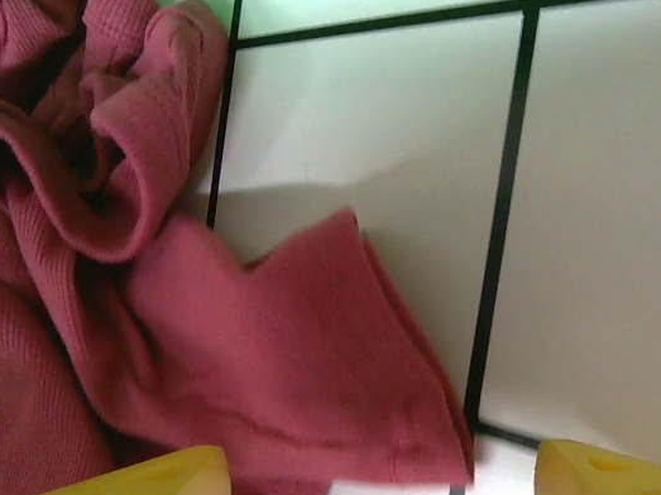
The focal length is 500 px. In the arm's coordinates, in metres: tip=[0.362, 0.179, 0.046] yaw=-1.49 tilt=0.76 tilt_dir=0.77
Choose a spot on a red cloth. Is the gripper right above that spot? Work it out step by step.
Red cloth: pixel (123, 344)
Going straight down, the gripper lands at: (438, 442)
Error right in the image ≈ -0.106 m
Error up in the image ≈ 0.024 m
Image right, in the arm's axes = (cos(yaw), sin(yaw)) = (cos(-1.49), sin(-1.49)) = (0.081, -0.997)
Image up, in the arm's axes = (-sin(yaw), cos(yaw)) = (0.997, 0.081)
Move = error right × image right + error up × image up = -0.106 × (0.081, -0.997) + 0.024 × (0.997, 0.081) = (0.015, 0.108) m
Target = tip + move = (0.362, 0.179) + (0.015, 0.108) = (0.377, 0.287) m
Distance to move = √(0.015² + 0.108²) = 0.109 m
Lined up (within 0.02 m)? 0.109 ≥ 0.02, so no
